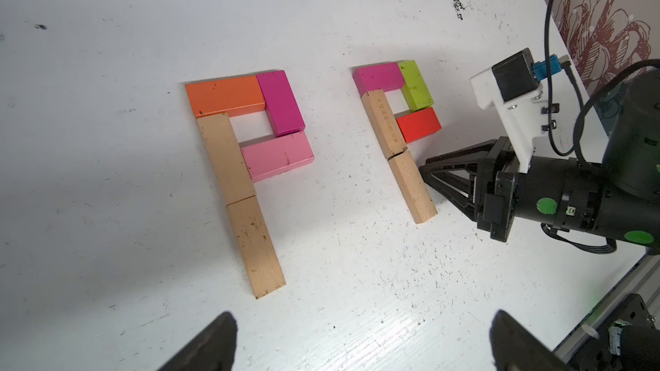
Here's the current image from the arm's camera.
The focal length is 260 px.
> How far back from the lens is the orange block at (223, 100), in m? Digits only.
0.233
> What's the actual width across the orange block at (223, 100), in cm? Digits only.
3.3
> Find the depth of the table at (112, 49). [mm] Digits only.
221
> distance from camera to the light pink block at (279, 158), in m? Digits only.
0.239
